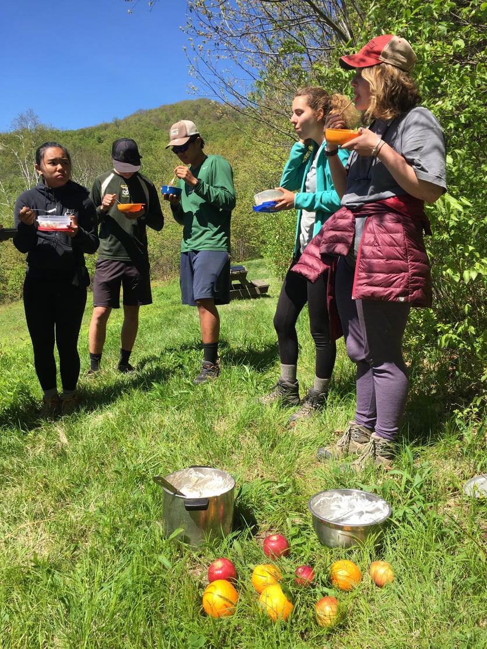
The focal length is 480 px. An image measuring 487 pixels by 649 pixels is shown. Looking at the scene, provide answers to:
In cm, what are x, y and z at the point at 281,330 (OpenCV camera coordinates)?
(25, 4, 323)

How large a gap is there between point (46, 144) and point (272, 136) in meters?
9.48

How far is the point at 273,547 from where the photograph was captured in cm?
189

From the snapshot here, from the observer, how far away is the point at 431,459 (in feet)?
8.13

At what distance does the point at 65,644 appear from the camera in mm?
1562

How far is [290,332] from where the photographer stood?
3227 millimetres

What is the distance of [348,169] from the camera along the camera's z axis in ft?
8.19

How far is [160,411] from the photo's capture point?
337cm

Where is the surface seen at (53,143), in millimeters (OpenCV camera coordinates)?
(-1371, -1308, 3494)

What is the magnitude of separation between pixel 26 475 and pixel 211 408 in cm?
119

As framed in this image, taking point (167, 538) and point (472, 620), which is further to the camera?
point (167, 538)

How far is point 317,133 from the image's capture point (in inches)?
115

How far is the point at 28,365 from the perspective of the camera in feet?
18.6

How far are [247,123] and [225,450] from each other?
833cm

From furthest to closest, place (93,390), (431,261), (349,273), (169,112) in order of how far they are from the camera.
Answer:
(169,112), (93,390), (431,261), (349,273)

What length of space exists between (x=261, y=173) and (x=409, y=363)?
66.2 ft

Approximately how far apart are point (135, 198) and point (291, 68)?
2.82 meters

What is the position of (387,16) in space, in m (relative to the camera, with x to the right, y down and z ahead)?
(0.87, -1.85, 2.91)

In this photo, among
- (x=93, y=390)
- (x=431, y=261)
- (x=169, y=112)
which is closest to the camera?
(x=431, y=261)

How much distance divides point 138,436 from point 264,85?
4662mm

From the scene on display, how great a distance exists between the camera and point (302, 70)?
544cm

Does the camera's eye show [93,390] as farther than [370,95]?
Yes

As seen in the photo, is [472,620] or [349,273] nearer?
[472,620]
